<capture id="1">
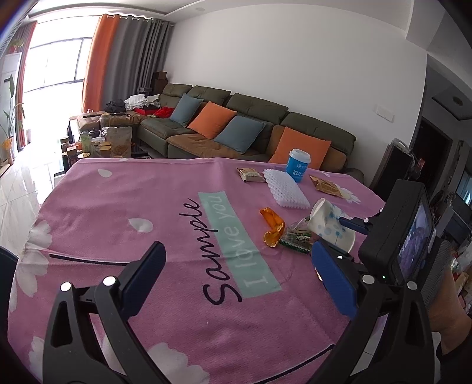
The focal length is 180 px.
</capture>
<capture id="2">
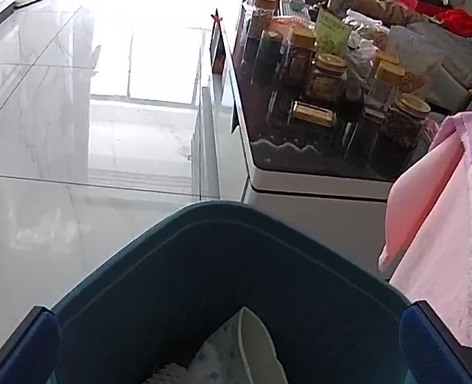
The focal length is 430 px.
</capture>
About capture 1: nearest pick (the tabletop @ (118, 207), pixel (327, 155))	the tabletop @ (118, 207)
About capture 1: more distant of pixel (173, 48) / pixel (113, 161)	pixel (173, 48)
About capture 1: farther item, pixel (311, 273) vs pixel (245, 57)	pixel (245, 57)
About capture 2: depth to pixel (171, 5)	2786 millimeters
